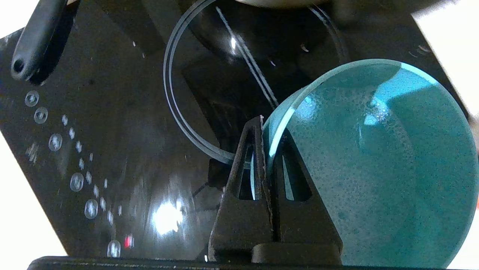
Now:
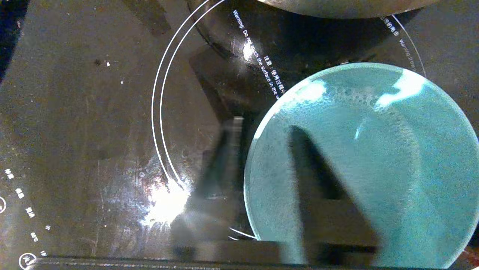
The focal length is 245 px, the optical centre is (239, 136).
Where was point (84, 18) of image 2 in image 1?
[107, 19]
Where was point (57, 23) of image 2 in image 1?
[88, 23]
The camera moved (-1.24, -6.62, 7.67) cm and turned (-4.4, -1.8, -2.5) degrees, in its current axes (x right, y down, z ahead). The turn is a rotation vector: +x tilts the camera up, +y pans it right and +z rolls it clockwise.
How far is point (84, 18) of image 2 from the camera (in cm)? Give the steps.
Match in image 1: (107, 19)
Lens distortion: small
With the camera's turn undone = (107, 19) rotated by (4.4, 1.8, 2.5) degrees = (117, -9)
Parallax in x = 117 − 84 = 33 px
Pixels from centre = 117 − 239 = -122 px
Depth = (focal length × move right − pixels from centre × move ahead) ÷ parallax = (245 × (-1.24) − (-122) × 7.67) ÷ 33 = (-303.8 − (-935.74)) ÷ 33 = 631.94 ÷ 33 = 19.1 cm
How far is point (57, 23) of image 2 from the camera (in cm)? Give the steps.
Match in image 1: (88, 23)
Lens distortion: small
With the camera's turn undone = (88, 23) rotated by (4.4, 1.8, 2.5) degrees = (98, -5)
Parallax in x = 98 − 57 = 41 px
Pixels from centre = 98 − 239 = -141 px
Depth = (focal length × move right − pixels from centre × move ahead) ÷ parallax = (245 × (-1.24) − (-141) × 7.67) ÷ 41 = (-303.8 − (-1081.47)) ÷ 41 = 777.67 ÷ 41 = 19.0 cm
